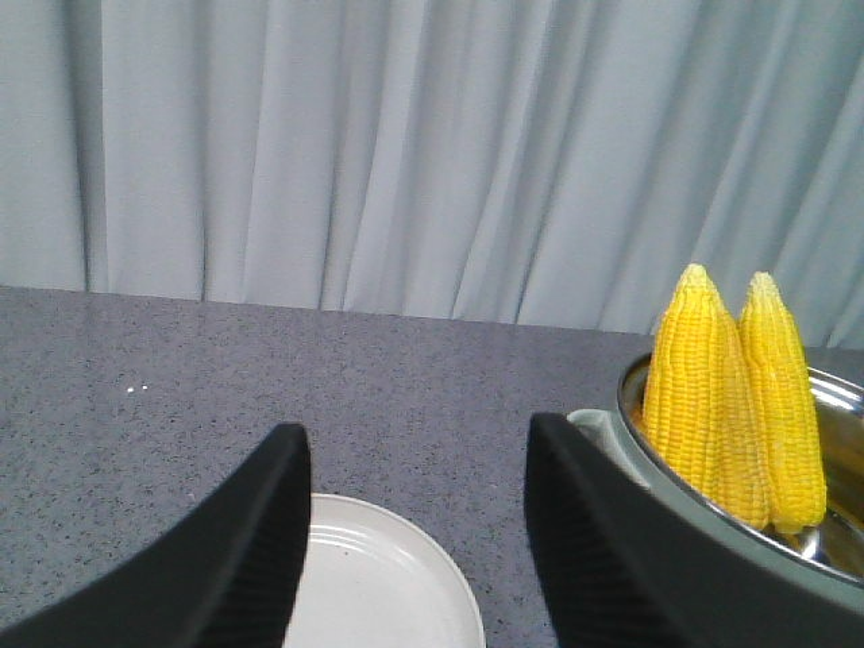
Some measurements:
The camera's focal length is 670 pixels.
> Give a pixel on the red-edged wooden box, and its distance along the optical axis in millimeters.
no red-edged wooden box in this image
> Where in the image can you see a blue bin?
blue bin not found
